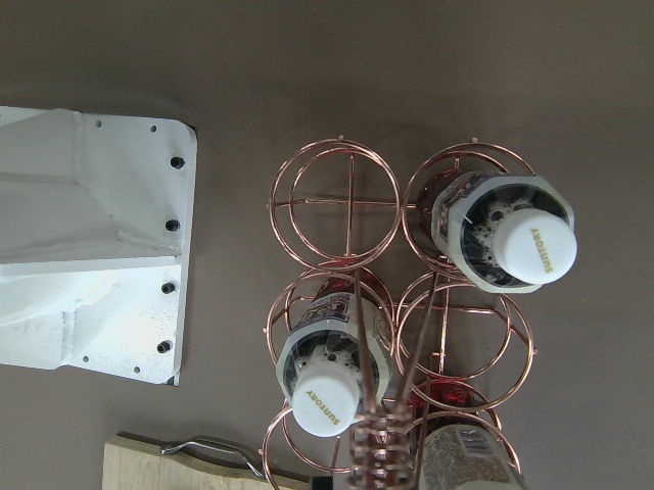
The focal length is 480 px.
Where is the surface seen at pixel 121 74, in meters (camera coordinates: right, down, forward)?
(-0.202, -0.171, 0.465)

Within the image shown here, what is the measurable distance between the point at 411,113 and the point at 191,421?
36.6 cm

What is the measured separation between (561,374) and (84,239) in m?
0.430

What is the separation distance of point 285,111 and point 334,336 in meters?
0.240

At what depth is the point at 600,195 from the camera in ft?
1.261

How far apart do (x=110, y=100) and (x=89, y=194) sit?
0.096m

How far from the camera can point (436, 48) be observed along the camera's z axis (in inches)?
15.79

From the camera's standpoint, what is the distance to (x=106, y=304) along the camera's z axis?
0.478 m

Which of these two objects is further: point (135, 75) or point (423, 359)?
point (135, 75)

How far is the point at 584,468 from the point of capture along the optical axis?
0.405 metres

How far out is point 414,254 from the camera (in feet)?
1.376

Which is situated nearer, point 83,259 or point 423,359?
point 83,259

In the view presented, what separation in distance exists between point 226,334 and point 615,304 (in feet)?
1.135

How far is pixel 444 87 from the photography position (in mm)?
403

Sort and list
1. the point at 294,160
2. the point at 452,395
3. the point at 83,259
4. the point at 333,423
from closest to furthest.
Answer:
the point at 333,423 < the point at 83,259 < the point at 452,395 < the point at 294,160

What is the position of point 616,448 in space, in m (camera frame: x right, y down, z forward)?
(0.243, 0.169, 0.398)

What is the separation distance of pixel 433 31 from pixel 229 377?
36.8cm

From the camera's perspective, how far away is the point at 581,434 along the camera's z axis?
40.3 centimetres

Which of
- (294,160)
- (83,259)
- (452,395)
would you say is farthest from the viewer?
(294,160)

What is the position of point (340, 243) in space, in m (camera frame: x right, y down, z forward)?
(0.012, -0.004, 0.433)

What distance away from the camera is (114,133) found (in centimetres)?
46.2

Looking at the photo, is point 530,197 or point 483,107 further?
point 483,107

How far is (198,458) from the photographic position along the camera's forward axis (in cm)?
48.1
